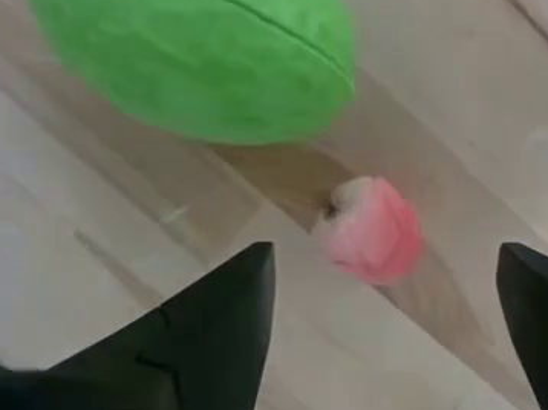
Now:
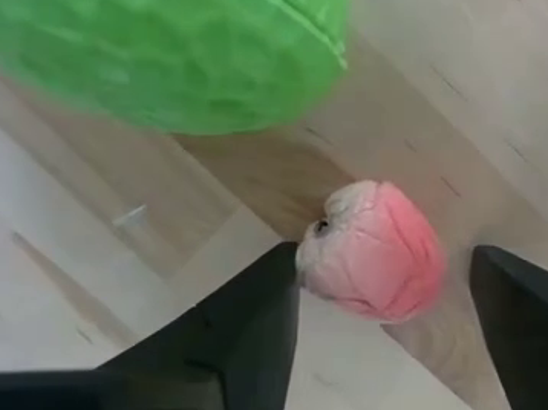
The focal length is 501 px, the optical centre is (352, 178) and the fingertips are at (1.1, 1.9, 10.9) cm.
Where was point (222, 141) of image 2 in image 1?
[252, 150]
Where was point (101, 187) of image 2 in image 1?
[152, 191]
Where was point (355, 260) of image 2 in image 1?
[357, 235]
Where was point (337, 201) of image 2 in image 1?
[341, 192]
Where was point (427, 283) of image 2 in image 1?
[411, 252]
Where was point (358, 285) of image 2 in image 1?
[360, 253]
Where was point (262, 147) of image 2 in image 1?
[283, 154]
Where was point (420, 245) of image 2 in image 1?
[406, 223]
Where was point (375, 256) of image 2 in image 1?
[372, 231]
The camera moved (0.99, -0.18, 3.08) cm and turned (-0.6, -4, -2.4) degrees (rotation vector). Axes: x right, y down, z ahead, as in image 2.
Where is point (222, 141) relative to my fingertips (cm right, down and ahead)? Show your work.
Match in image 1: (252, 150)
Lens distortion: small
With the camera's turn undone = (252, 150) rotated by (0.6, 4, 2.4) degrees = (289, 142)
Shift in x = 289 - 222 = 67 px
Pixels from centre = 289 - 352 = -63 px
Depth = (focal length × move right - pixels from centre × move ahead) / shift = (501 × 0.99 - (-63) × 3.08) / 67 = (495.99 - (-194.04)) / 67 = 690.03 / 67 = 10.3 cm
Right of the camera = (x - centre x) × depth / focal length = (222 - 352) × 10.3 / 501 = -2.7 cm
Down from the camera = (y - centre y) × depth / focal length = (141 - 178) × 10.3 / 501 = -0.8 cm
From the fingertips = (right, down, depth) - fingertips = (-2.7, -0.8, 10.3) - (1.1, 1.9, 10.9) = (-3.8, -2.7, -0.6) cm
Between the fingers? no
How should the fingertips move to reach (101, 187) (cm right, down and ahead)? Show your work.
Match in image 1: (152, 191)
Lens distortion: small
With the camera's turn undone = (152, 191) rotated by (0.6, 4, 2.4) degrees = (191, 178)
Shift in x = 191 - 101 = 90 px
Pixels from centre = 191 - 352 = -161 px
Depth = (focal length × move right - pixels from centre × move ahead) / shift = (501 × 0.99 - (-161) × 3.08) / 90 = (495.99 - (-495.88)) / 90 = 991.87 / 90 = 11.0 cm
Right of the camera = (x - centre x) × depth / focal length = (101 - 352) × 11.0 / 501 = -5.5 cm
Down from the camera = (y - centre y) × depth / focal length = (187 - 178) × 11.0 / 501 = 0.2 cm
From the fingertips = (right, down, depth) - fingertips = (-5.5, 0.2, 11.0) - (1.1, 1.9, 10.9) = (-6.6, -1.7, 0.1) cm
Between the fingers? no
